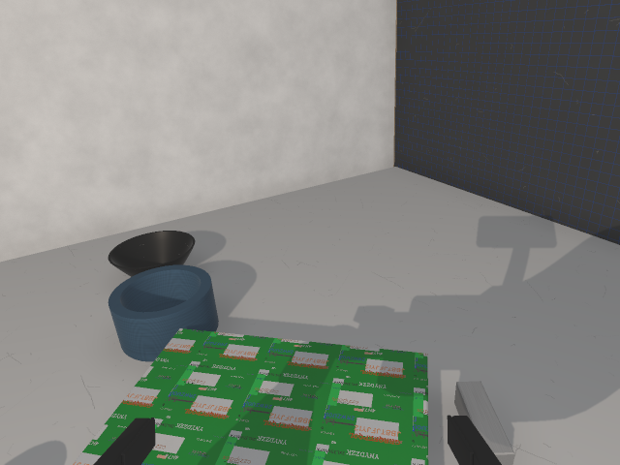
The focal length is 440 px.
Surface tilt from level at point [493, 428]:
0 degrees
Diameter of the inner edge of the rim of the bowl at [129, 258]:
9.7 centimetres
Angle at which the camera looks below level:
25 degrees
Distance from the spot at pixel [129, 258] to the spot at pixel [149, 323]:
19.6 centimetres
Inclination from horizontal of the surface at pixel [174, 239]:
55 degrees
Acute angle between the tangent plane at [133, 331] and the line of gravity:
0 degrees
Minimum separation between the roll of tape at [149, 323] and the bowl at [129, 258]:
2.6 centimetres
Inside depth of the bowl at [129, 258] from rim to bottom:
3.5 centimetres
